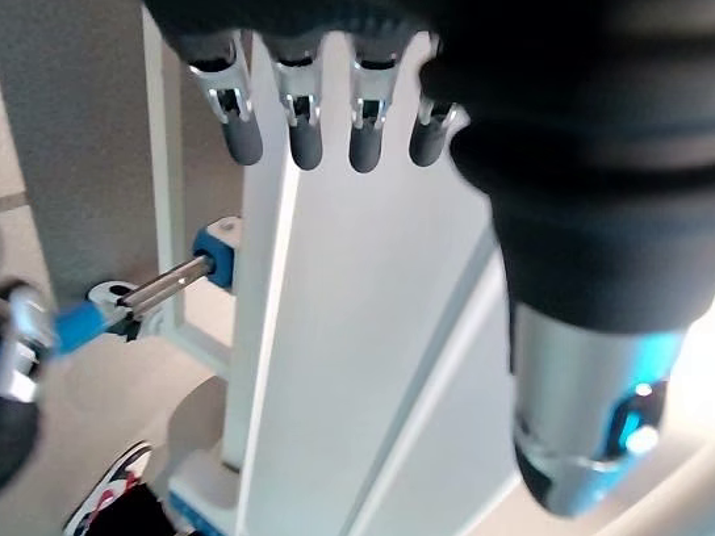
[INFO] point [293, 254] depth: 26.6 cm.
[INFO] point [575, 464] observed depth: 8.3 cm.
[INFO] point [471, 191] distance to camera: 19.8 cm.
